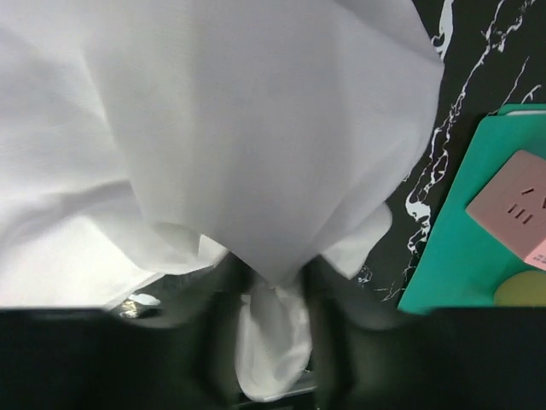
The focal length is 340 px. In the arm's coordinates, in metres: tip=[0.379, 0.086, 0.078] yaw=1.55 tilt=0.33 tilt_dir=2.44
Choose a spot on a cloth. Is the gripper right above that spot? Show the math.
Cloth: at (177, 132)
Spot straight below the gripper: (272, 252)
Error right in the picture ≈ -0.034 m
Error up in the picture ≈ 0.050 m
Picture right, in the arm's axes = (cos(yaw), sin(yaw)) = (cos(1.55), sin(1.55)) = (0.021, 1.000)
Picture up, in the arm's axes = (-sin(yaw), cos(yaw)) = (-1.000, 0.021)
Move = error right × picture right + error up × picture up = -0.034 × (0.021, 1.000) + 0.050 × (-1.000, 0.021) = (-0.051, -0.033) m
Target = tip + move = (0.379, 0.086) + (-0.051, -0.033) = (0.328, 0.053) m
Length of the move = √((-0.051)² + (-0.033)²) = 0.061 m
Lined up (within 0.02 m)? 0.061 ≥ 0.02, so no
